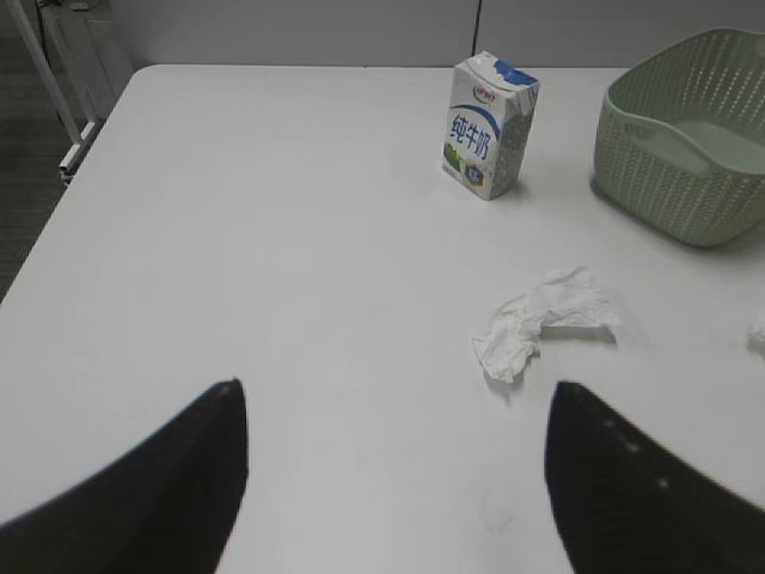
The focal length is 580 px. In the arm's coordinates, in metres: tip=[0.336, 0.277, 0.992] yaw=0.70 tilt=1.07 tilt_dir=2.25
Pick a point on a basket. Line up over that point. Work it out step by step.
Basket: at (669, 179)
Spot straight below the gripper: below the picture
Error right in the picture: about 0.224 m
Error up in the picture: about 0.302 m
Picture right, in the arm's axes = (cos(yaw), sin(yaw)) = (cos(0.70), sin(0.70)) = (0.765, 0.644)
Picture up, in the arm's axes = (-sin(yaw), cos(yaw)) = (-0.644, 0.765)
Move = error right * picture right + error up * picture up = 0.224 * (0.765, 0.644) + 0.302 * (-0.644, 0.765) = (-0.023, 0.375) m
Target = tip + move = (0.336, 0.277) + (-0.023, 0.375) = (0.313, 0.652) m
Distance to move = sqrt((-0.023)^2 + 0.375^2) = 0.376 m
Lined up already (within 0.02 m)? 0.376 >= 0.02, so no
